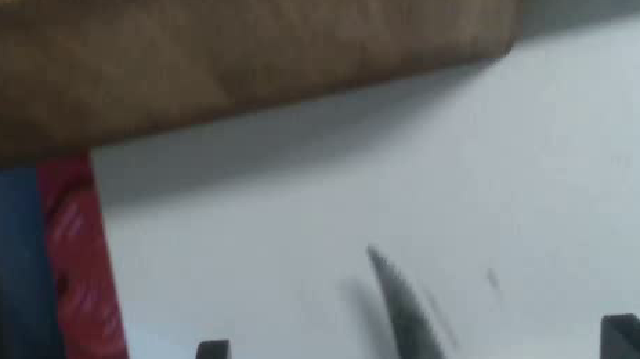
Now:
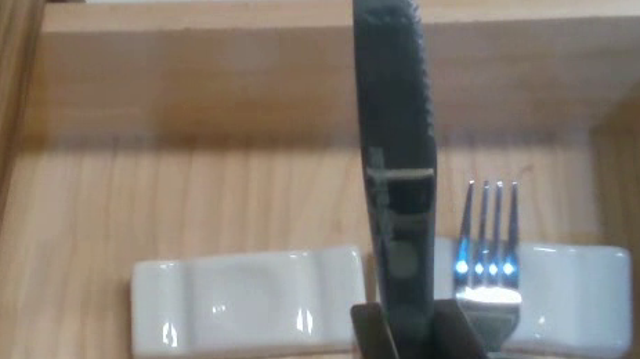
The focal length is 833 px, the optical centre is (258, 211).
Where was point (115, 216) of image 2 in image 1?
out of view
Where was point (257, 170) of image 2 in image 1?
out of view
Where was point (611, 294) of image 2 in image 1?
out of view
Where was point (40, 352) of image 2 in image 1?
out of view
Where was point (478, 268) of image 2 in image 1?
out of view
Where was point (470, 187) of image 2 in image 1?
out of view
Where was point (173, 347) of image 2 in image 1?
out of view
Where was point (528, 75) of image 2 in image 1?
out of view
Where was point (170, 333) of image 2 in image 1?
out of view
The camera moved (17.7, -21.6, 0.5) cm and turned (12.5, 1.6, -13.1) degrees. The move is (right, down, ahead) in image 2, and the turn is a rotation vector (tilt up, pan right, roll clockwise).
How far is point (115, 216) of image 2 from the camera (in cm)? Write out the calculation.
In image 1: out of view, so can't triangulate
Estimated depth ≈ 40.5 cm
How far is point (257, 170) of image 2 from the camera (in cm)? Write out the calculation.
In image 1: out of view, so can't triangulate
Estimated depth ≈ 40.7 cm
